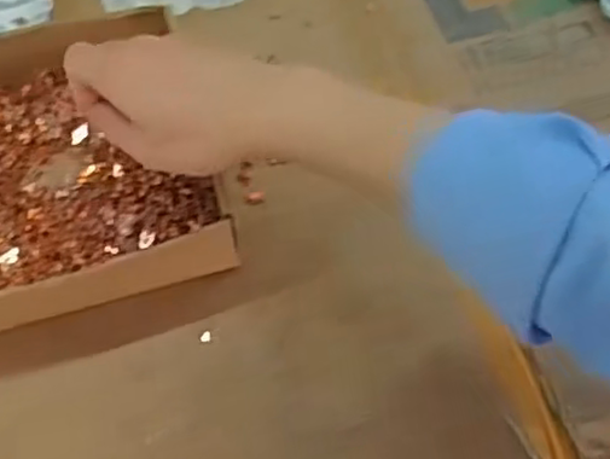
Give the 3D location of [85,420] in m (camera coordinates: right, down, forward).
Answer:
(-0.129, 0.111, 0.485)

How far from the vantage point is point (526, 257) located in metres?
0.339

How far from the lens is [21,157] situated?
1.800 feet

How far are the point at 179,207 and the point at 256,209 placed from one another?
0.063 metres

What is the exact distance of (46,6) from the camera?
58.9 cm

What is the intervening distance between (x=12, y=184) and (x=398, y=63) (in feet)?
0.920

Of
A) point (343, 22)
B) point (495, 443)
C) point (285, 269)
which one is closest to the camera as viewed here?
point (495, 443)

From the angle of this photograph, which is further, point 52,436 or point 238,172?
point 238,172

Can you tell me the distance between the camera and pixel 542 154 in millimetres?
331

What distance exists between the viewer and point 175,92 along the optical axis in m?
0.422

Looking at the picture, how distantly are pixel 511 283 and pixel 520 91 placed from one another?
0.856 ft

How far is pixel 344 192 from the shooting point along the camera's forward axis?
533 mm

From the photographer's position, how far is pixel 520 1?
0.600m

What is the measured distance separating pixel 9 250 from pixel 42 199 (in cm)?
4.4

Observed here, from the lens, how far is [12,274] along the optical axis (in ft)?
1.613

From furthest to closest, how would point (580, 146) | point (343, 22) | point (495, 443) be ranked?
point (343, 22) > point (495, 443) > point (580, 146)

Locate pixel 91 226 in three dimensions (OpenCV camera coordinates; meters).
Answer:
(-0.134, -0.002, 0.508)

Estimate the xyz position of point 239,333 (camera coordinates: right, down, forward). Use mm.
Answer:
(-40, 64, 506)

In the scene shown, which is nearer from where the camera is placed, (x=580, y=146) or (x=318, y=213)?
(x=580, y=146)

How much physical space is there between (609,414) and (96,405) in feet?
0.971

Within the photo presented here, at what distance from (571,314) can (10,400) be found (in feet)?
1.094

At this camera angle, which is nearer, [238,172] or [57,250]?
[57,250]

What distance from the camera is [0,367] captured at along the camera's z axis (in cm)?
50.2
